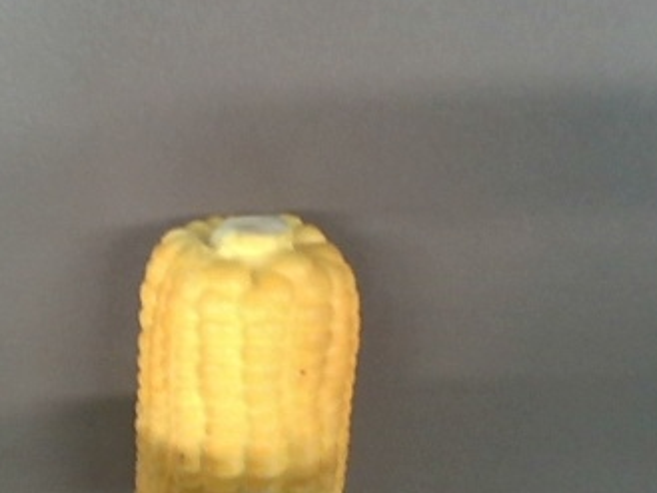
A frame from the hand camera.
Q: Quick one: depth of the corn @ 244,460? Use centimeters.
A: Close to 16.3 cm.
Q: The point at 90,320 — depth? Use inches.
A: I'd estimate 7.8 in.
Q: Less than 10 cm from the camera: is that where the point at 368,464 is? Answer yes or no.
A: No
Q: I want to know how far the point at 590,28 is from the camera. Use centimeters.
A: Maybe 19.0 cm.
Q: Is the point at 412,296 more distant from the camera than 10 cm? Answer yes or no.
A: Yes
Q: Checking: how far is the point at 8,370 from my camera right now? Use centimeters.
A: Roughly 19.8 cm from the viewpoint.
